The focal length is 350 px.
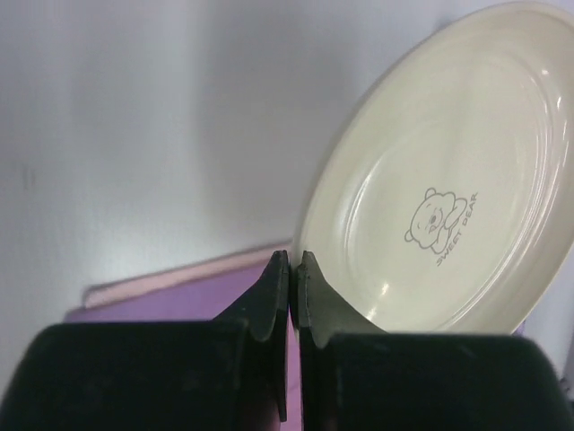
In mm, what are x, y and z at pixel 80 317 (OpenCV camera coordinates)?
(-128, 61, 210)

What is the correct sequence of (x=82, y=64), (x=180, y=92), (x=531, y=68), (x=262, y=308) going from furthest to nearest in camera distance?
(x=180, y=92), (x=82, y=64), (x=531, y=68), (x=262, y=308)

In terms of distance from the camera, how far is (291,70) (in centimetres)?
24.6

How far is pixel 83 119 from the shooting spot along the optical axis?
189 millimetres

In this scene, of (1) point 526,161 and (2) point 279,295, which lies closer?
(2) point 279,295

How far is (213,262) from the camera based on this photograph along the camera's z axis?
0.249 meters

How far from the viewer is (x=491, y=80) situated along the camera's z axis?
0.157 meters

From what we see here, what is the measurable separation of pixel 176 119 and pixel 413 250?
15.7 cm

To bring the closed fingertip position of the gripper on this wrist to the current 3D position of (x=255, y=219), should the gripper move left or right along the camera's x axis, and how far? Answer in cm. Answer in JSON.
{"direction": "left", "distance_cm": 2.8}

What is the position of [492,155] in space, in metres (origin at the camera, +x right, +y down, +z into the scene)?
(0.106, -0.032, 0.182)

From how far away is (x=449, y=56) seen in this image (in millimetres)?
137

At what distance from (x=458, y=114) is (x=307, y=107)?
124 mm

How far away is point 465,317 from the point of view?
0.710 feet

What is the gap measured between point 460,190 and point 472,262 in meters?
0.052

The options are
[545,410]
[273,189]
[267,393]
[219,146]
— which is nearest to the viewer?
[545,410]

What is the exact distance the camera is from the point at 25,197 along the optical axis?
0.183m

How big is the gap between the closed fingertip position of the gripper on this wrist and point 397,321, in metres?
0.079

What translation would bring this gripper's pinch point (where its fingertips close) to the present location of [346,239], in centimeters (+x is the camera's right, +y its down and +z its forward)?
(2.3, -0.9, 0.6)

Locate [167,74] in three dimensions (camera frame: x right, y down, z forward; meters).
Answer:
(-0.073, -0.084, 0.205)

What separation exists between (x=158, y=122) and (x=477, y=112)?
0.569 ft

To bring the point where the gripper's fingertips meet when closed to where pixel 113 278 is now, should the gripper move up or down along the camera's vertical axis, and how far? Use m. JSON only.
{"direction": "down", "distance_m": 0.020}

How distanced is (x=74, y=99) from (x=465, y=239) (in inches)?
8.92

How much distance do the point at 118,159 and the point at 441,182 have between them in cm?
17.8

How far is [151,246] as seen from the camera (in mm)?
223

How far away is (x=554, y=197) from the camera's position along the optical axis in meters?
0.207

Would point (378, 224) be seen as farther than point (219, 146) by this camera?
No

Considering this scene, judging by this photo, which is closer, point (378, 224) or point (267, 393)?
point (267, 393)
